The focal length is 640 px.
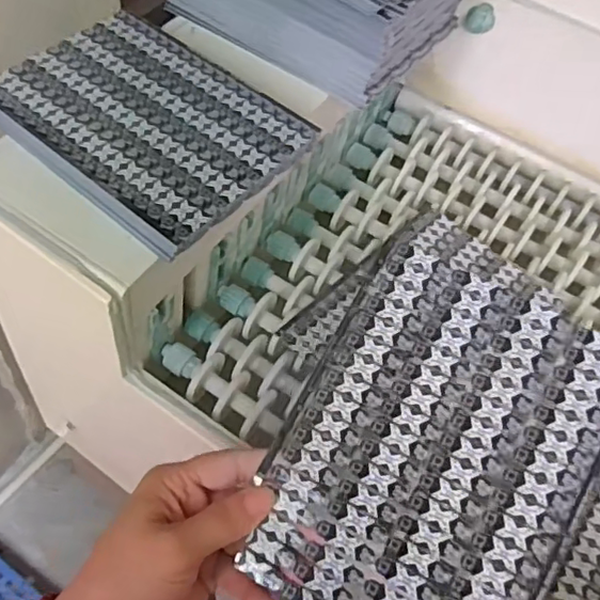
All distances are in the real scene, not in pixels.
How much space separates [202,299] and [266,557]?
0.23 meters

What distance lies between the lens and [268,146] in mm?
429

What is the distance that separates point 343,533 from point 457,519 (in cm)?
5.6

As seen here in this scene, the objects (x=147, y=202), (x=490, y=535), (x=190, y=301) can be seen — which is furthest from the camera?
(x=190, y=301)

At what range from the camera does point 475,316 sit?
352 mm

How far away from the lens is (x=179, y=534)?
12.20 inches

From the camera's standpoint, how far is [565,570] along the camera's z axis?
417mm

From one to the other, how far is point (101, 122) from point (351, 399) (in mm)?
247

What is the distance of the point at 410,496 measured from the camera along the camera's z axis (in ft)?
1.08

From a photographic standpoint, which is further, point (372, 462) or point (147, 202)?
point (147, 202)

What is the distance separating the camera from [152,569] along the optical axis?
0.30 meters

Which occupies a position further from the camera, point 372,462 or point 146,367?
point 146,367

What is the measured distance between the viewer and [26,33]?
2.267ft

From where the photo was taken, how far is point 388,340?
1.152 feet

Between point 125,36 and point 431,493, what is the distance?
0.39 m

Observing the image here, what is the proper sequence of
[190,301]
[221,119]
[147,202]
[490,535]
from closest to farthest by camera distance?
[490,535]
[147,202]
[221,119]
[190,301]

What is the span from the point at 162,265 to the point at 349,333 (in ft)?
0.41

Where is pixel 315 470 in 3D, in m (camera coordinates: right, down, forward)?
(0.007, 0.088, 0.337)

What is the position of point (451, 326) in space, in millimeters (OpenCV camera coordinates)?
(79, 14, 352)

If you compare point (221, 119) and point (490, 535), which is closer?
point (490, 535)

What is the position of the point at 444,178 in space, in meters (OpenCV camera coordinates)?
(0.135, -0.116, 0.627)

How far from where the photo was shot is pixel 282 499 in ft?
1.10

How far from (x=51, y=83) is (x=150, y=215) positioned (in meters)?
0.14
